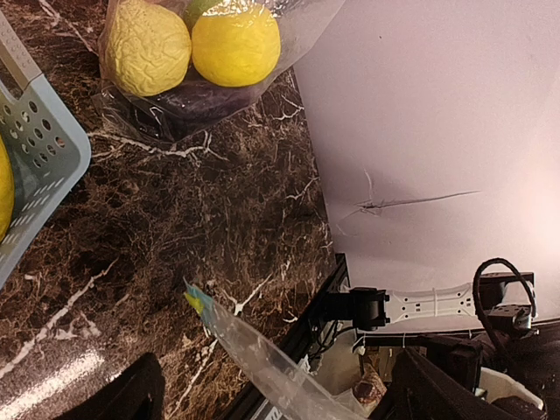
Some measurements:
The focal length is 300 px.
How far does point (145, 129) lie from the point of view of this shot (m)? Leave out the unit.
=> 0.252
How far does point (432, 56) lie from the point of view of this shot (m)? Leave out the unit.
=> 0.596
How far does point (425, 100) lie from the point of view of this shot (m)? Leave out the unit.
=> 0.634
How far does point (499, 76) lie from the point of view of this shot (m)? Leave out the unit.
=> 0.529
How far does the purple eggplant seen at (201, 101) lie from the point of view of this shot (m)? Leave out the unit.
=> 0.243
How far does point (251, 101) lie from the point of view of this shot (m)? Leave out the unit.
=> 0.287
